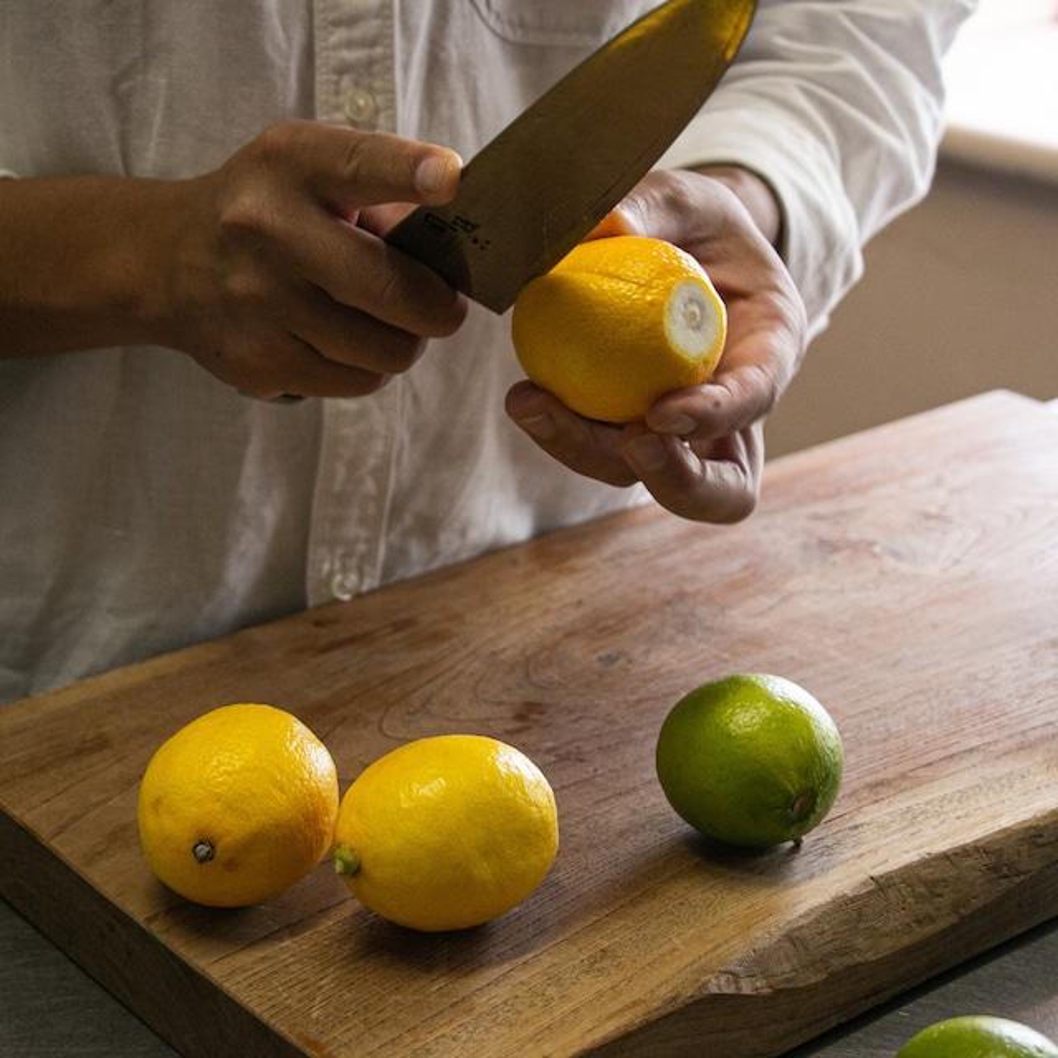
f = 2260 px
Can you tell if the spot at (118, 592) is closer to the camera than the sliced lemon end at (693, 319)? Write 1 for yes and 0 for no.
0

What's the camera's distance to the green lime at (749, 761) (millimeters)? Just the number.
754

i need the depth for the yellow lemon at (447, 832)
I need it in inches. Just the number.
28.1

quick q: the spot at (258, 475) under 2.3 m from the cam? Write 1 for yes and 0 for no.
1

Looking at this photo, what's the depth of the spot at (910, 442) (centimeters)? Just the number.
115.1

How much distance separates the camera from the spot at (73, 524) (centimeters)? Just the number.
93.0

